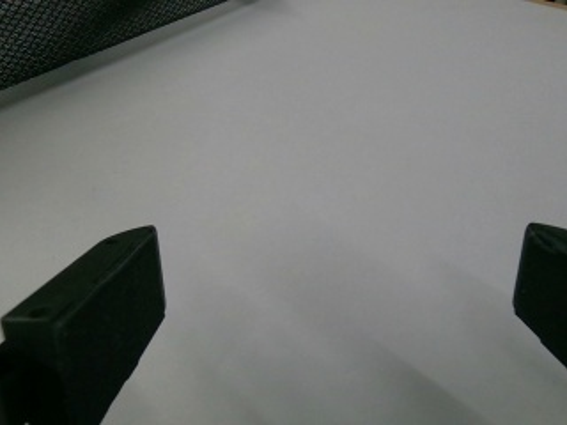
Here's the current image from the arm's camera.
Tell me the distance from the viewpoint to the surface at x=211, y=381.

12.5 centimetres.

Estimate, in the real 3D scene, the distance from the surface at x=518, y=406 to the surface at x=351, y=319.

5.8 centimetres.

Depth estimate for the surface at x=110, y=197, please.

18.3 centimetres.

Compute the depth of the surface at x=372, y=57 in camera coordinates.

26.8 centimetres.

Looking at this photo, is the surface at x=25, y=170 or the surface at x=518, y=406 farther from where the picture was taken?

The surface at x=25, y=170.

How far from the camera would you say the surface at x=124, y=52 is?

28.2 centimetres.

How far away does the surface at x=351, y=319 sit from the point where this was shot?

13.8 centimetres.

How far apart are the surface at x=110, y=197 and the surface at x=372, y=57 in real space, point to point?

19.6 centimetres.

